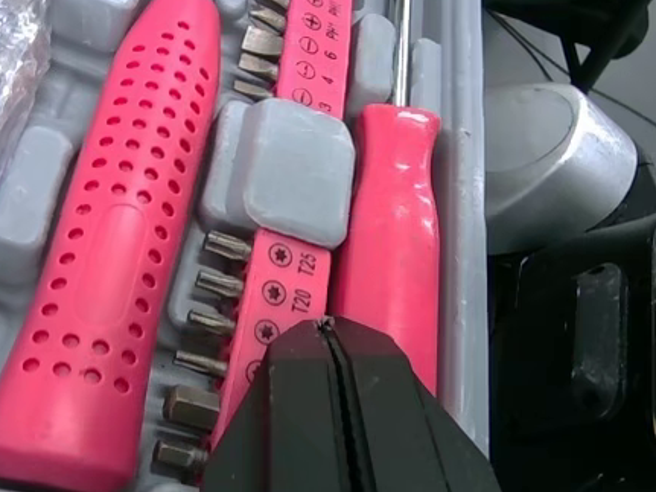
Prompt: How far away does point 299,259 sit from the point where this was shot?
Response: It's about 0.108 meters away.

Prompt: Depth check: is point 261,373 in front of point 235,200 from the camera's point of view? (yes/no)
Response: Yes.

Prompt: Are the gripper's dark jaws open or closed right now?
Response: The gripper is closed, with its jaws pressed together.

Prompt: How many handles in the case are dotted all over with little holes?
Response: Just one

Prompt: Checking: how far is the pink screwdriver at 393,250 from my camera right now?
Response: 0.112 meters.

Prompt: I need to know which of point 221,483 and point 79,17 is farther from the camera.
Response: Point 79,17 is more distant.

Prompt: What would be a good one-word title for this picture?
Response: Toolkit

